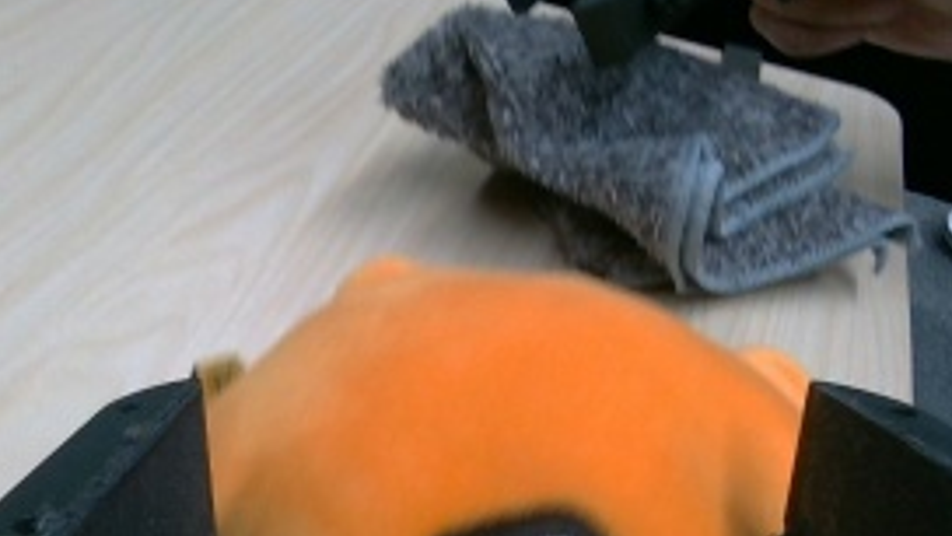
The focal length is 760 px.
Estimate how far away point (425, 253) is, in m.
0.28
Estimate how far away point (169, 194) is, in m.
0.29
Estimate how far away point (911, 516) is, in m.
0.08
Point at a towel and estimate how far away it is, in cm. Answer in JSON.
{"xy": [670, 124], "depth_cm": 25.8}
